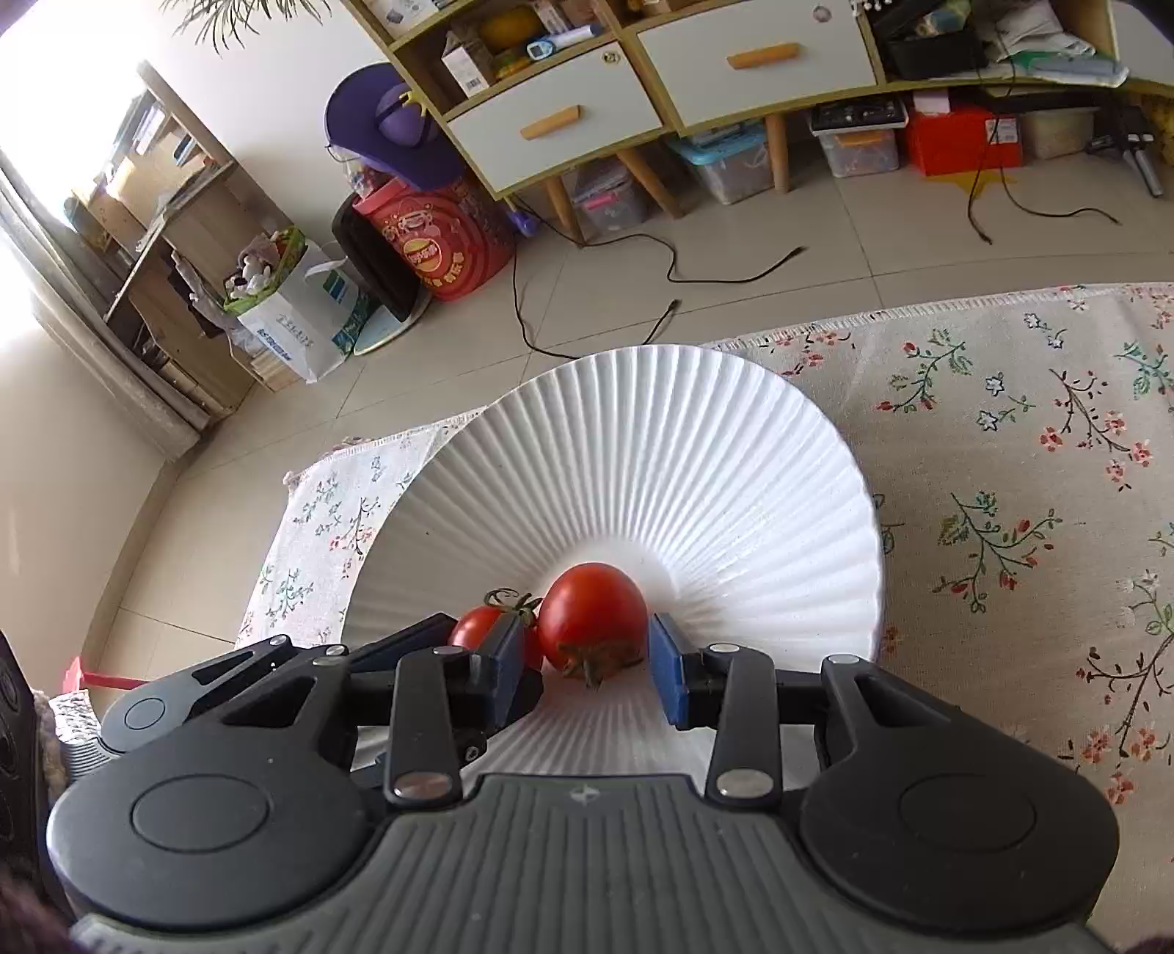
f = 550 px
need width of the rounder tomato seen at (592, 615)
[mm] 36 millimetres
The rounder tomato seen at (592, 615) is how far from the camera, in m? 0.158 metres
